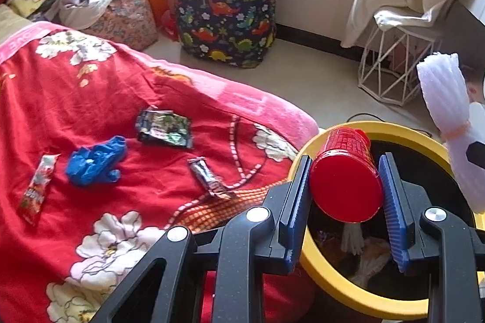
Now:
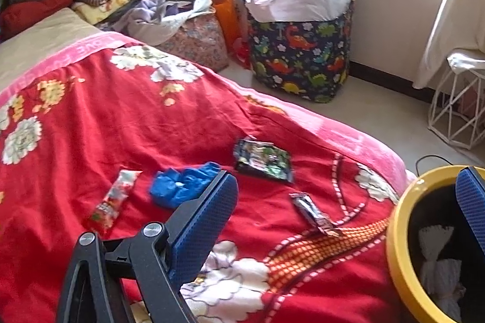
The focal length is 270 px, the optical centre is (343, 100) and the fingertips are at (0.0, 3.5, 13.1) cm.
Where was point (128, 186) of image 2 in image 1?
[49, 170]
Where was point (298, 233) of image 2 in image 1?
[196, 198]
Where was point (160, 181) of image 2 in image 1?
[74, 160]
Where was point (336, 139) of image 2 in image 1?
[237, 102]
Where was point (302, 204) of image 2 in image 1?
[197, 168]
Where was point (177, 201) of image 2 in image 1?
[86, 176]
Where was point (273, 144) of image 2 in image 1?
[174, 112]
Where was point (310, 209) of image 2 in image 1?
[203, 173]
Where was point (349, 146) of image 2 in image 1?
[250, 107]
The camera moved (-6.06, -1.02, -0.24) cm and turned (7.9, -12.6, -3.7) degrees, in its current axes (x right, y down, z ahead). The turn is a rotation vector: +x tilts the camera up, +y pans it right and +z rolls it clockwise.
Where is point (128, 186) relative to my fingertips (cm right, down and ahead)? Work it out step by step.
Same point in image 1: (49, 170)
Lens distortion: too large to triangulate
Depth by eye: about 20.9 cm
Right of the camera: about -23.1 cm
Down from the camera: about 9.3 cm
Offset = (right, down, depth) - fingertips = (-23.1, 9.3, 20.9) - (0.0, 3.5, 13.1) = (-23.1, 5.8, 7.8) cm
Between the fingers? no
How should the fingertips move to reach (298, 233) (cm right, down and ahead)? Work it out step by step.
Same point in image 1: (196, 198)
Lens distortion: too large to triangulate
Depth by eye: about 25.1 cm
Right of the camera: about -4.6 cm
Down from the camera: about 13.7 cm
Offset = (right, down, depth) - fingertips = (-4.6, 13.7, 25.1) - (0.0, 3.5, 13.1) = (-4.6, 10.2, 12.0) cm
Between the fingers? no
